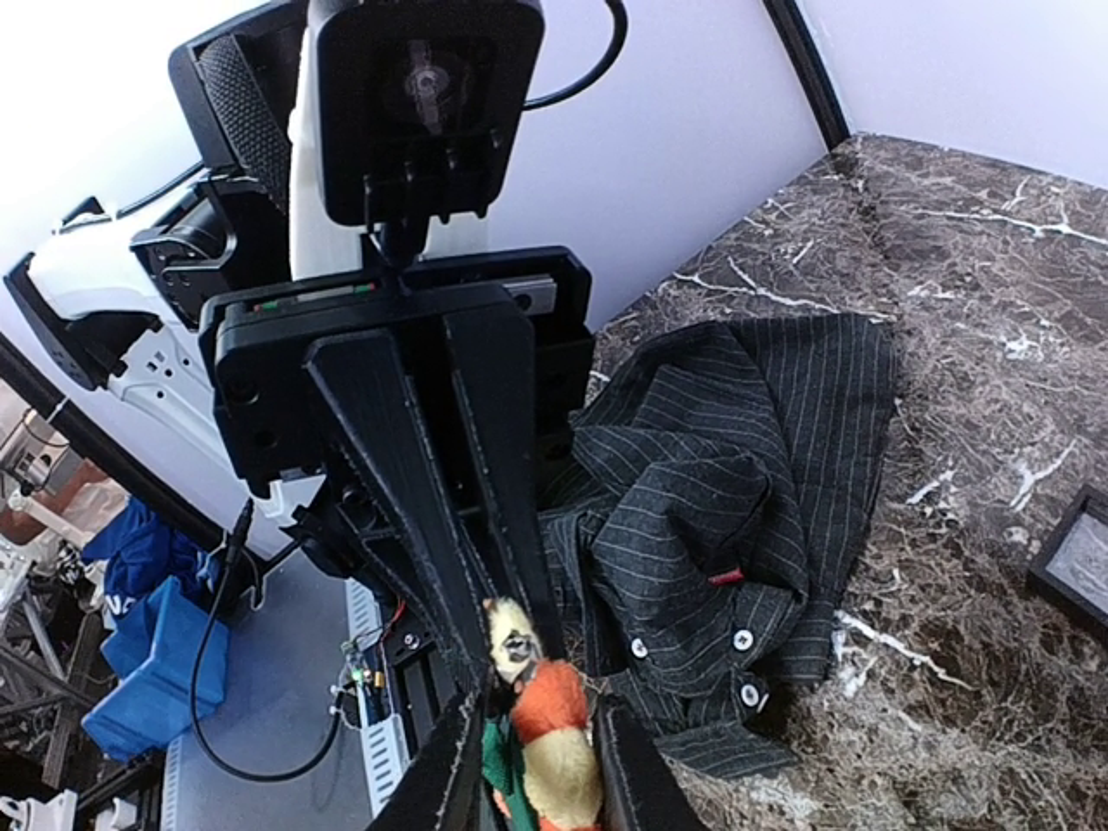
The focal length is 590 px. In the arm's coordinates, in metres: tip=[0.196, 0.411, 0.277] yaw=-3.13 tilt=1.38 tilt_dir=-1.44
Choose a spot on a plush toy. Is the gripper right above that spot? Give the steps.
Plush toy: pixel (563, 788)
Spot straight below the gripper: (540, 717)
Offset right in the image ≈ 0.006 m
Offset up in the image ≈ -0.014 m
Image right, in the arm's axes = (cos(yaw), sin(yaw)) = (cos(-3.13), sin(-3.13)) = (-1.000, -0.012)
Image up, in the arm's axes = (-sin(yaw), cos(yaw)) = (0.012, -1.000)
Move = offset right × image right + offset up × image up = 0.006 × (-1.000, -0.012) + (-0.014) × (0.012, -1.000) = (-0.006, 0.014) m
New position = tip + move = (0.196, 0.411) + (-0.006, 0.014) = (0.190, 0.425) m
Length of the move = √((-0.006)² + 0.014²) = 0.015 m
Lined up (within 0.02 m)? 0.015 < 0.02, so yes
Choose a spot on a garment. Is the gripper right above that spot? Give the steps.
Garment: pixel (705, 518)
Spot straight below the gripper: (540, 717)
Offset right in the image ≈ 0.010 m
Offset up in the image ≈ 0.157 m
Image right, in the arm's axes = (cos(yaw), sin(yaw)) = (cos(-3.13), sin(-3.13)) = (-1.000, -0.012)
Image up, in the arm's axes = (-sin(yaw), cos(yaw)) = (0.012, -1.000)
Move = offset right × image right + offset up × image up = 0.010 × (-1.000, -0.012) + 0.157 × (0.012, -1.000) = (-0.008, -0.157) m
New position = tip + move = (0.196, 0.411) + (-0.008, -0.157) = (0.188, 0.254) m
Length of the move = √((-0.008)² + (-0.157)²) = 0.157 m
Lined up (within 0.02 m)? 0.157 ≥ 0.02, so no
